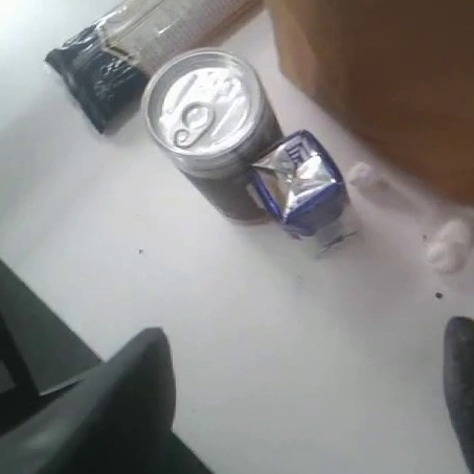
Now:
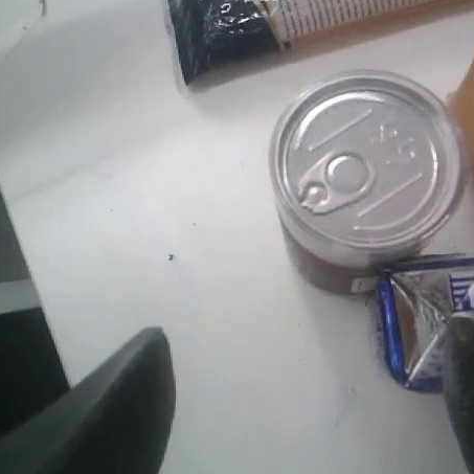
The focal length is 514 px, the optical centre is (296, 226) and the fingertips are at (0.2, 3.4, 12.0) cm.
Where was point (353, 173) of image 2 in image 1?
[200, 114]
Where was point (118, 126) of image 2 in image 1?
[67, 182]
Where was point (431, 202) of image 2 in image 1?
[252, 107]
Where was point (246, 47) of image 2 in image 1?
[131, 90]
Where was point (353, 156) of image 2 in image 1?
[195, 105]
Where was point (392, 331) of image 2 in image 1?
[270, 199]
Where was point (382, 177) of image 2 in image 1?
[217, 107]
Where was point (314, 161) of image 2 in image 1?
[174, 119]
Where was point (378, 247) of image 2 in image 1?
[233, 146]
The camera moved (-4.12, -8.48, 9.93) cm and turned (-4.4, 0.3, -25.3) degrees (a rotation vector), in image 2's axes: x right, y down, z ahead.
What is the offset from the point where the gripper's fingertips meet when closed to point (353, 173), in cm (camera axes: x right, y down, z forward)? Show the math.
In image 1: (200, 114)
Lens distortion: small
With the camera's turn undone = (200, 114) rotated by (4.4, -0.3, 25.3) degrees = (262, 41)
Shift in y = 41 - 173 = -132 px
Pixels from centre = 41 - 226 = -185 px
Depth = (focal length * move down - pixels from centre * move ahead) / shift = (514 * (-8.48) - (-185) * 9.93) / (-132) = (-4358.72 - (-1837.05)) / (-132) = -2521.67 / (-132) = 19.1 cm
Right of the camera = (x - centre x) * depth / focal length = (353 - 296) * 19.1 / 514 = 2.1 cm
Down from the camera = (y - centre y) * depth / focal length = (173 - 226) * 19.1 / 514 = -2.0 cm
Offset = (right, down, depth) - fingertips = (2.1, -2.0, 19.1) - (0.2, 3.4, 12.0) = (1.9, -5.4, 7.1) cm
Is that point where the fingertips would close? no
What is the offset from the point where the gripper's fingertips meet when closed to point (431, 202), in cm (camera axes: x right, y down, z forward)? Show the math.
In image 1: (252, 107)
Lens distortion: small
With the camera's turn undone = (252, 107) rotated by (4.4, -0.3, 25.3) degrees = (313, 58)
Shift in y = 58 - 202 = -144 px
Pixels from centre = 58 - 226 = -168 px
Depth = (focal length * move down - pixels from centre * move ahead) / shift = (514 * (-8.48) - (-168) * 9.93) / (-144) = (-4358.72 - (-1668.24)) / (-144) = -2690.48 / (-144) = 18.7 cm
Right of the camera = (x - centre x) * depth / focal length = (431 - 296) * 18.7 / 514 = 4.9 cm
Down from the camera = (y - centre y) * depth / focal length = (202 - 226) * 18.7 / 514 = -0.9 cm
Offset = (right, down, depth) - fingertips = (4.9, -0.9, 18.7) - (0.2, 3.4, 12.0) = (4.7, -4.3, 6.7) cm
Is that point where the fingertips would close? no
